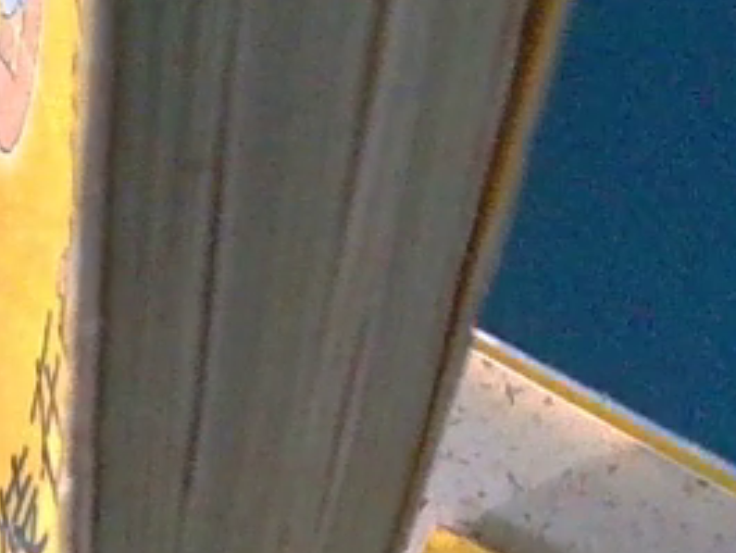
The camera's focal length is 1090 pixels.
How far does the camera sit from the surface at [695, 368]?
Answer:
0.262m.
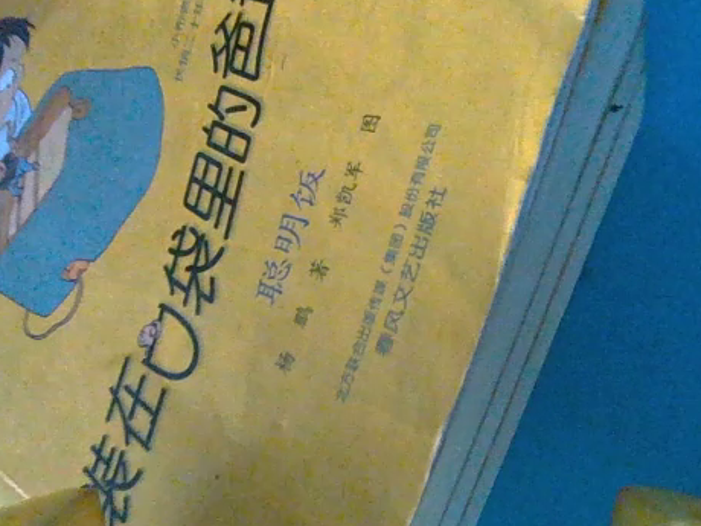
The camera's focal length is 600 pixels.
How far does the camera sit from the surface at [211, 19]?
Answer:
0.130m.
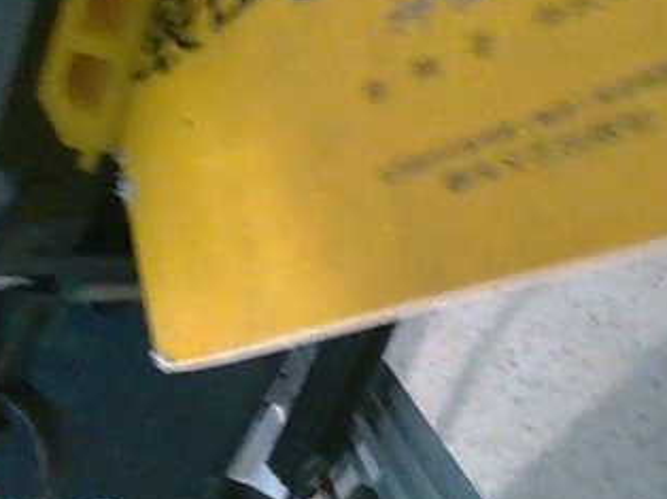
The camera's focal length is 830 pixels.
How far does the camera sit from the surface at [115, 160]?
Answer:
0.152m.
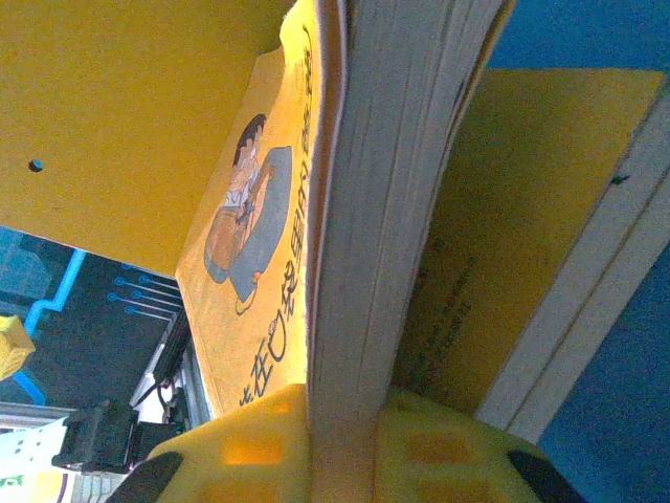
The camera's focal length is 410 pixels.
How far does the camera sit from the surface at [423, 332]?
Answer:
0.099m.
